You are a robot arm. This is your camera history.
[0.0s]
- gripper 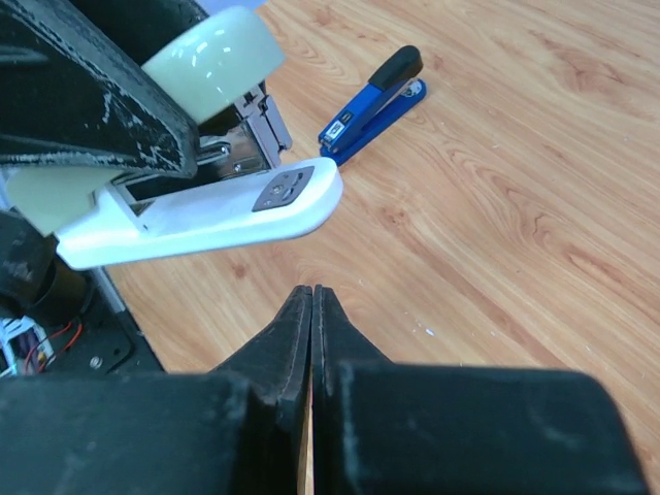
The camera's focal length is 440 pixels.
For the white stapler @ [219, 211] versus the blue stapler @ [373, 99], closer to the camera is the white stapler.
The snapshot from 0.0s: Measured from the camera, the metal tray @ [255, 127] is 11.8 centimetres away.
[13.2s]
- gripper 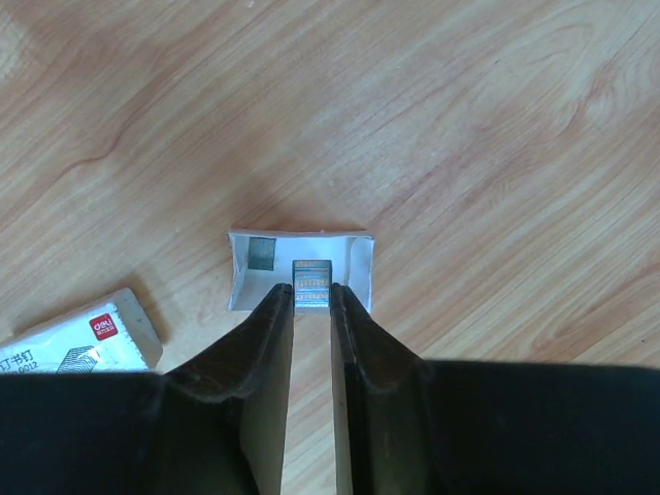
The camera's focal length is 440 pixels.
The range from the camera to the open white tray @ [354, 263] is 17.3 centimetres.
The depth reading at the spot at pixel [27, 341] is 15.5 centimetres.
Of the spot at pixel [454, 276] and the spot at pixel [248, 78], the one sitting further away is the spot at pixel [454, 276].
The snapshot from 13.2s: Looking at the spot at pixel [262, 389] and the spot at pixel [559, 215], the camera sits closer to the spot at pixel [262, 389].
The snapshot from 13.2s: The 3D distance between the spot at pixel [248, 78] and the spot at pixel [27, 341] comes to 12.4 centimetres.
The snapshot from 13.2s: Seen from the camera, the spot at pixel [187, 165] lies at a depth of 16.2 centimetres.
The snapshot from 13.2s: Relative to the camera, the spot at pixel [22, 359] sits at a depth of 15.6 centimetres.
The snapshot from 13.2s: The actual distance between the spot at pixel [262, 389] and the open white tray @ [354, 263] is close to 9.7 centimetres.
